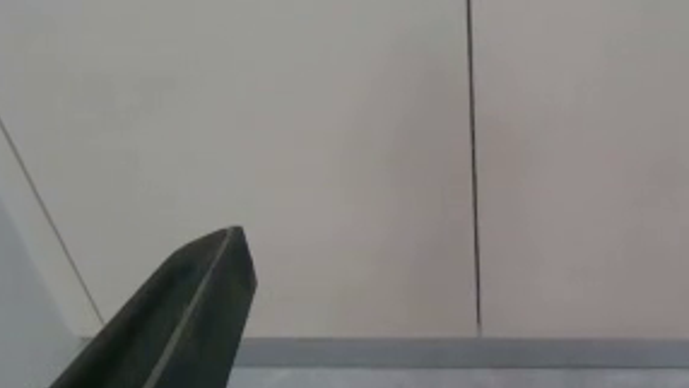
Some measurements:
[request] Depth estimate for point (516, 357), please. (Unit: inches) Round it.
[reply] Approximately 37 in.
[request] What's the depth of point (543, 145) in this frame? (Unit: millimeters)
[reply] Approximately 673 mm.
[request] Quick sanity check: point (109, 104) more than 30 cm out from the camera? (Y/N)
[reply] Y.
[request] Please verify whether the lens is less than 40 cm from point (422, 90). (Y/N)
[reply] N.
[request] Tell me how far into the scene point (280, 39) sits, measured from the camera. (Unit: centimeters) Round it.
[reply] Approximately 65 cm.
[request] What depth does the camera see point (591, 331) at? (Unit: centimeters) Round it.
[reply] Approximately 82 cm.
